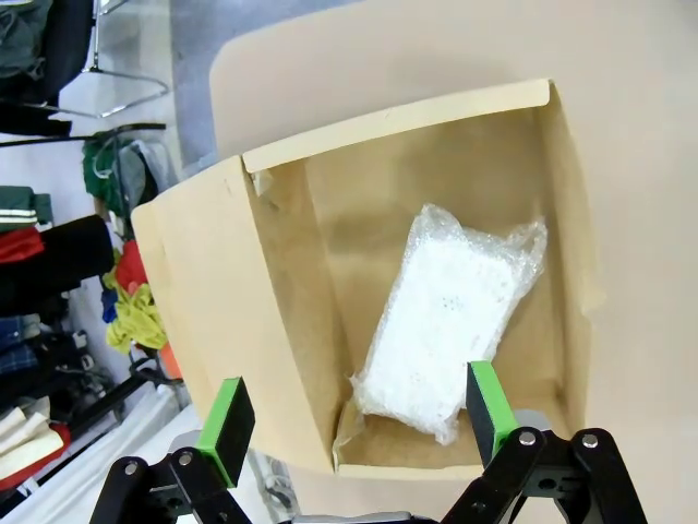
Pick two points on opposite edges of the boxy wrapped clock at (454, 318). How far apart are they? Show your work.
Real size ≈ 7.8 cm
Edges: (391, 293), (500, 337)
Size in the image = √((500 - 391)² + (337 - 293)²) = 118 px
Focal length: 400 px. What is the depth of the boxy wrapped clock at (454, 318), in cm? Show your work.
Depth = focal length · real size / size in the image = 400 · 7.8 / 118 = 26.4 cm
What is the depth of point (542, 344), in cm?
28.7
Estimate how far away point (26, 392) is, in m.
0.95
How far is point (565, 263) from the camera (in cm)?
24.4
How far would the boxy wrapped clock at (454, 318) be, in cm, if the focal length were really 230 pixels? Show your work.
Depth = focal length · real size / size in the image = 230 · 7.8 / 118 = 15.2 cm
